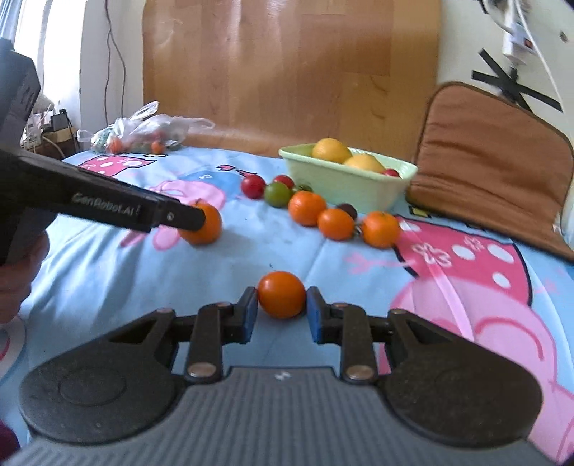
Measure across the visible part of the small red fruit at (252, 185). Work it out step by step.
True size ≈ 2.9 cm
Opposite edges: (249, 198), (256, 175)
Size in the image = √((256 - 249)² + (198 - 175)²) = 24 px
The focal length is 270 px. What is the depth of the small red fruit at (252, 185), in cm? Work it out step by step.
Distance = focal length × true size / size in the image = 270 × 2.9 / 24 = 32.6 cm
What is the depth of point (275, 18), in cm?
42.0
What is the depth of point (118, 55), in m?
0.604
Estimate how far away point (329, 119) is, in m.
0.499
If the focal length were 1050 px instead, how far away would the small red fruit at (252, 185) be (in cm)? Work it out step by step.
Distance = focal length × true size / size in the image = 1050 × 2.9 / 24 = 126.9 cm
